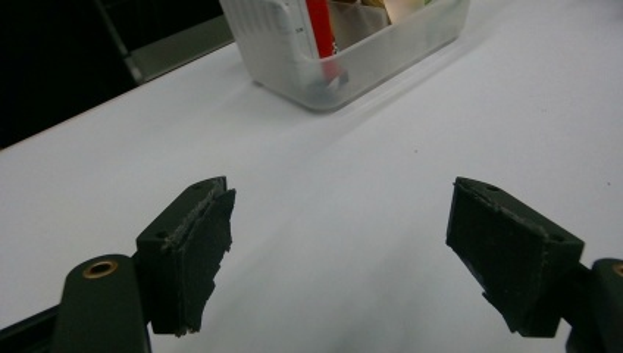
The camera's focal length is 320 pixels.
Input: If I'm looking through this camera, how far away is point (418, 233)? Roughly is fine.
Output: approximately 0.18 m
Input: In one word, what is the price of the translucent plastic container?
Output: Unknown
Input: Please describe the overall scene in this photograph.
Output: Two dark gripper fingers with worn, ragged pads extend over a plain white surface. A translucent plastic container holding several items, including a red one, stands near the top of the view. The area beyond the surface at the upper left is dark.
Input: Is the red packet @ (321, 24) nearer the camera than point (450, 78), or is it the reverse?
Output: the red packet @ (321, 24)
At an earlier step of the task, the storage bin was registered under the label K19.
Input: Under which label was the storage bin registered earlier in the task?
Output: The storage bin was registered under the label K19.
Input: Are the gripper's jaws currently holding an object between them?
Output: No, they are empty.
